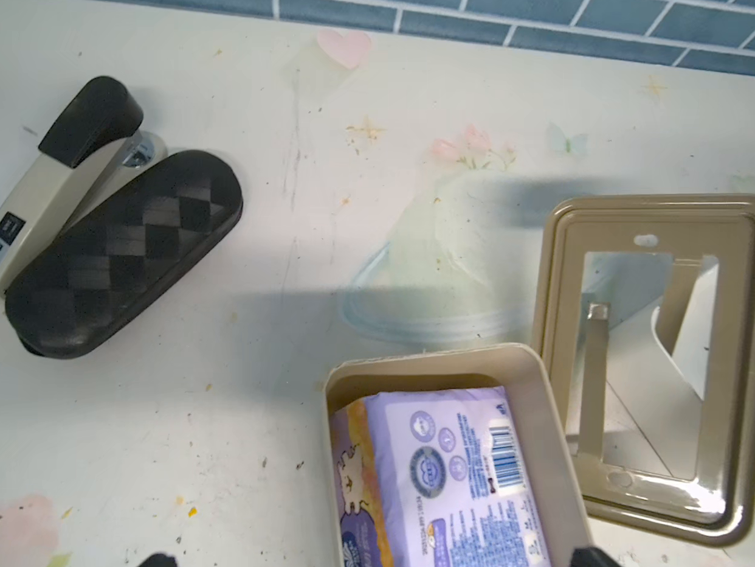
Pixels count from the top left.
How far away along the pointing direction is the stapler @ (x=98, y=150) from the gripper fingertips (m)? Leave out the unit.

0.223

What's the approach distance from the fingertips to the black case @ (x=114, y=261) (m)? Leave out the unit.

0.180

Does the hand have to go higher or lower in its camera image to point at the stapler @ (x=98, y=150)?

up

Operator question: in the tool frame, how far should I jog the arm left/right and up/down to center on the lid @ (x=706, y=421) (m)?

right: 0.182 and down: 0.057

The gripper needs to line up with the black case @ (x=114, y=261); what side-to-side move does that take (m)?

left: 0.160

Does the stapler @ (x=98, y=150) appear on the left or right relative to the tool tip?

left

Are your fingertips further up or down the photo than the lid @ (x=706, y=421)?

down

